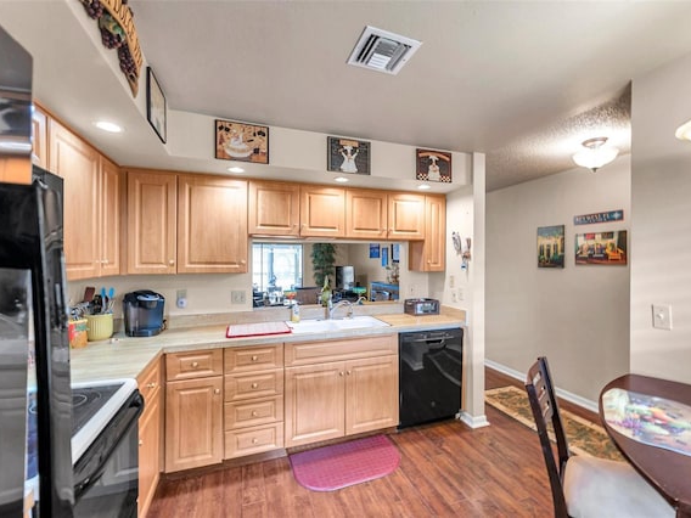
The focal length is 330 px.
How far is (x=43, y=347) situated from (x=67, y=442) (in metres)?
0.16

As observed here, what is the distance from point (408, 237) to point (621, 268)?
202 cm

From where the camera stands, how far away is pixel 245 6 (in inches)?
54.3

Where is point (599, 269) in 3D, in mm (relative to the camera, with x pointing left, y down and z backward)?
(-2555, 104, -3199)

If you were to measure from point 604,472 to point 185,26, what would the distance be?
8.57ft

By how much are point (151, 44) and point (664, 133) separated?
8.65ft

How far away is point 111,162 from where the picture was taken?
2.33 metres

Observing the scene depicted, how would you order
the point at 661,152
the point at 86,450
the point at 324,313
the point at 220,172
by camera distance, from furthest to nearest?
1. the point at 324,313
2. the point at 220,172
3. the point at 661,152
4. the point at 86,450

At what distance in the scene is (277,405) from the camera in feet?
8.16

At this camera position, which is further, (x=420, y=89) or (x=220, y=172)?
(x=220, y=172)

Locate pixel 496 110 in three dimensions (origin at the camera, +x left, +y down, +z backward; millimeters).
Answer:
(-1030, -1009, -2192)

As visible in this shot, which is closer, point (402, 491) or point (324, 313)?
point (402, 491)

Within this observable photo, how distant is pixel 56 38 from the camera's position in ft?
3.63

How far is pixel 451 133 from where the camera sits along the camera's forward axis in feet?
8.54

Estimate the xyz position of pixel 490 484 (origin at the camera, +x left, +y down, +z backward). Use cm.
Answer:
(-98, 151, -217)

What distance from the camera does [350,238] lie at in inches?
120

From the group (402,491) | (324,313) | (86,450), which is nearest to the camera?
(86,450)

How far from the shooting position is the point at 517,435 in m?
2.75

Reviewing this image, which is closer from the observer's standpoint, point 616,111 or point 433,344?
point 616,111

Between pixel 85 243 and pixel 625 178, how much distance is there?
167 inches

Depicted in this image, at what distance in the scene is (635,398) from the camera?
4.66ft

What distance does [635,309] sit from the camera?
5.84 ft

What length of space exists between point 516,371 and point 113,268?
14.5 feet
